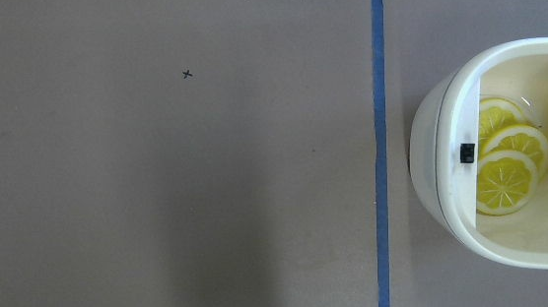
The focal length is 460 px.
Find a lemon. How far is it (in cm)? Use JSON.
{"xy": [507, 172], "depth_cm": 38.3}
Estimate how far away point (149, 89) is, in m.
0.40
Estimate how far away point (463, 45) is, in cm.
39.1
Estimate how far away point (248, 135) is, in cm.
40.0
